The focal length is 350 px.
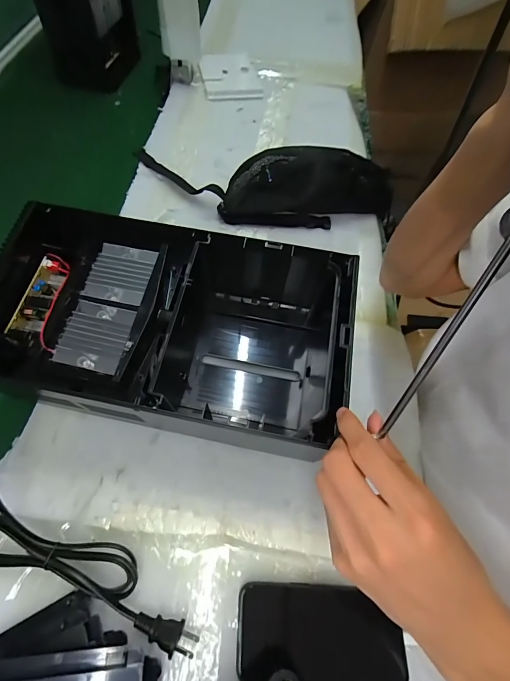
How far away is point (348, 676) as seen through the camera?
31.3 cm

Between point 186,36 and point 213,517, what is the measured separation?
3.005ft

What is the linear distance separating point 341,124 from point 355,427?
2.571 feet

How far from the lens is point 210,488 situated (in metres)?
0.380

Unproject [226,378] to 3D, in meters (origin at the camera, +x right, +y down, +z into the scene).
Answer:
(-0.036, 0.047, 0.429)

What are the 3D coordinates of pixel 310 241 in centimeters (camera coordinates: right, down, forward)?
(9.0, -16.2, 56.2)

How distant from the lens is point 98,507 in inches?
13.77

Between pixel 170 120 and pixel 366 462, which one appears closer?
pixel 366 462

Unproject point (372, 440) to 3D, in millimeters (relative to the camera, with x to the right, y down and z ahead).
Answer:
(71, 60, 216)

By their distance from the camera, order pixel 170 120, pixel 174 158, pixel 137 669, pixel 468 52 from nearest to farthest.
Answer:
pixel 137 669 → pixel 174 158 → pixel 170 120 → pixel 468 52

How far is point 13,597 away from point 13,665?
0.069 meters

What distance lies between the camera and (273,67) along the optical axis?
0.906m

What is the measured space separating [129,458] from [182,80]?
2.724ft

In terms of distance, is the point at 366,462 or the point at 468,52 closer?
the point at 366,462

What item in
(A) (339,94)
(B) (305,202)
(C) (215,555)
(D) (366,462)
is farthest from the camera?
(A) (339,94)

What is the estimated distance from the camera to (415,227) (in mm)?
286

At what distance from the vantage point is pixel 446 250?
31.1 cm

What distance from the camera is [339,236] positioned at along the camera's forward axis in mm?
559

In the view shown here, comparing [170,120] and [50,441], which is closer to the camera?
[50,441]

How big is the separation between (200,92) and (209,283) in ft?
1.921

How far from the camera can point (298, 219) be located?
1.840 ft

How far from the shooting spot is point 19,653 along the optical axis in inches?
10.84

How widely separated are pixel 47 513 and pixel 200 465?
15.8 centimetres
